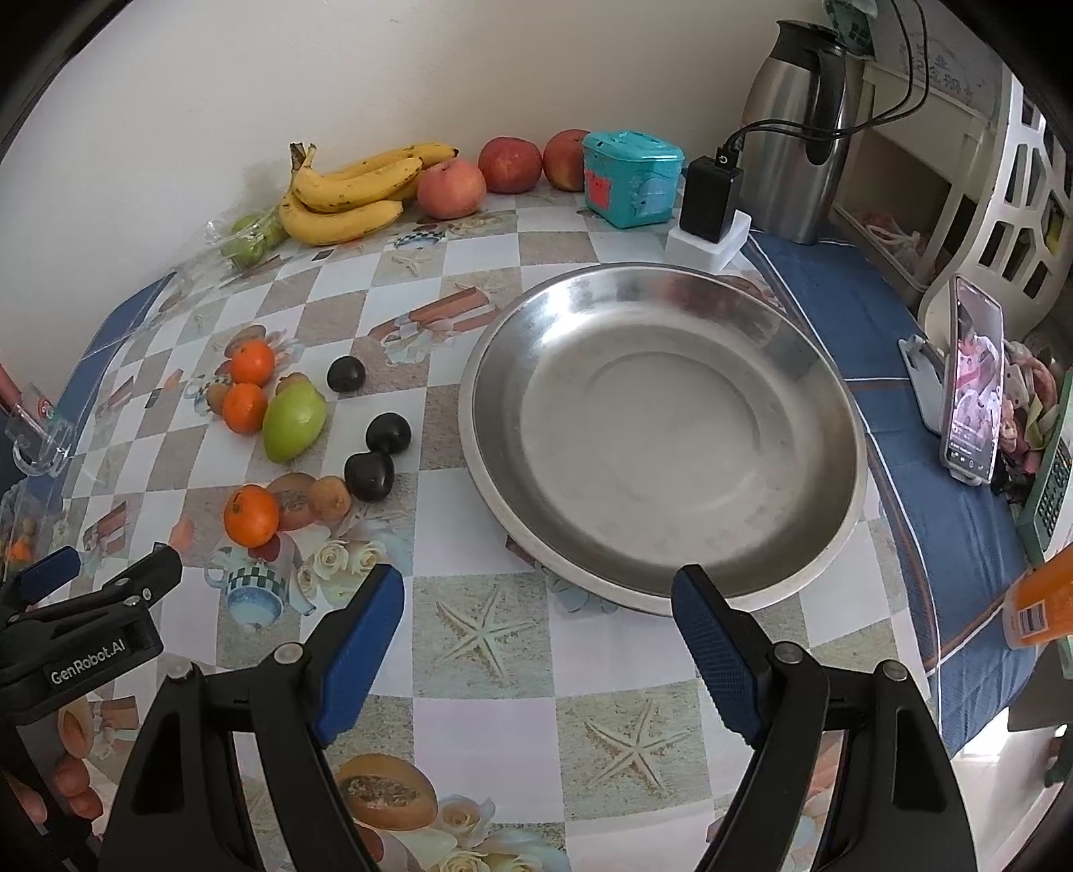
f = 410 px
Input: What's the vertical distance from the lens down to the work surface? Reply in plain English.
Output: It's 0.194 m up.
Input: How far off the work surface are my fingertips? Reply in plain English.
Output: The drop is 0.064 m.
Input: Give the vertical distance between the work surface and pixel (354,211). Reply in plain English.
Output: It's 0.031 m up.
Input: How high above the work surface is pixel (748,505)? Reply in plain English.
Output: It's 0.000 m up.
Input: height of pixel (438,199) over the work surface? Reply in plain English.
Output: Its height is 0.030 m.
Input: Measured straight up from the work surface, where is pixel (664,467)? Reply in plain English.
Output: Its height is 0.000 m.
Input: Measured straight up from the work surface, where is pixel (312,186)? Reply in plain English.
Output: Its height is 0.069 m.
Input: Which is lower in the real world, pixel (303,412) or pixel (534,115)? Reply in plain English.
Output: Pixel (303,412) is lower.
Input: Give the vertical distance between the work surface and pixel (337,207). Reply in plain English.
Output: Its height is 0.040 m.
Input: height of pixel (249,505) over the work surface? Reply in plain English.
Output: Its height is 0.027 m.
